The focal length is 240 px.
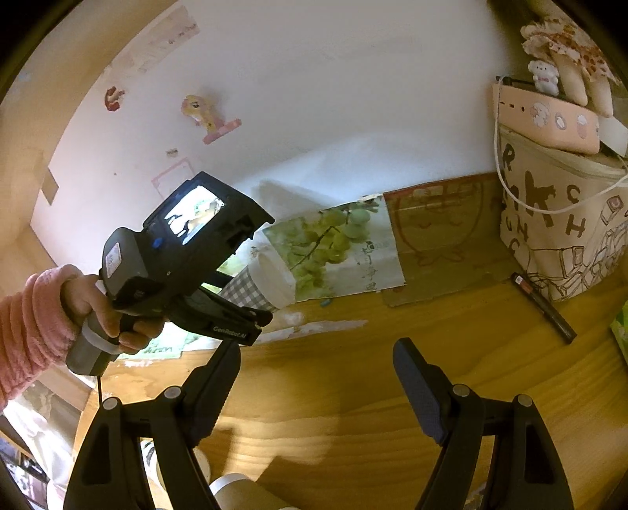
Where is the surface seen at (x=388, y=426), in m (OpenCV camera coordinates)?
(0.063, 0.134, 0.181)

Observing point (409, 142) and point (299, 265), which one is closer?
point (409, 142)

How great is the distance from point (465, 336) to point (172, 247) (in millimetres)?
266

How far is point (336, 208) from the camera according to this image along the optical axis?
273 millimetres

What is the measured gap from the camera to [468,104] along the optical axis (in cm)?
17.3

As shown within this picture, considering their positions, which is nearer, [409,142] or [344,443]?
[344,443]

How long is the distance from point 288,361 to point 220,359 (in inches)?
7.57

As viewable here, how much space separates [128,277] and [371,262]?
28.6 cm

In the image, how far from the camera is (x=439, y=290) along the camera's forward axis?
25.9 centimetres

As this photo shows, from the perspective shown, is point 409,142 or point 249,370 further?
point 249,370

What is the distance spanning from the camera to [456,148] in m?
0.21

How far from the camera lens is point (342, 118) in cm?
20.6

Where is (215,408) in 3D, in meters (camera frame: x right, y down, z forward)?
(-0.040, 0.052, 0.080)

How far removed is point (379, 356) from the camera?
0.776 ft

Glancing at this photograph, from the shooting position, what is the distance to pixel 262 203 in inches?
10.92

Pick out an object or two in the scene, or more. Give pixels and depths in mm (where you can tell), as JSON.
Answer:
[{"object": "lettered tote bag", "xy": [561, 235]}, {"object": "dark pen", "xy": [544, 308]}, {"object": "cup", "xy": [261, 285]}, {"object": "desk", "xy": [353, 373], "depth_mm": 234}]

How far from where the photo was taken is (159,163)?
0.23m

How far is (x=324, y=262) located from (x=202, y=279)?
0.689 ft
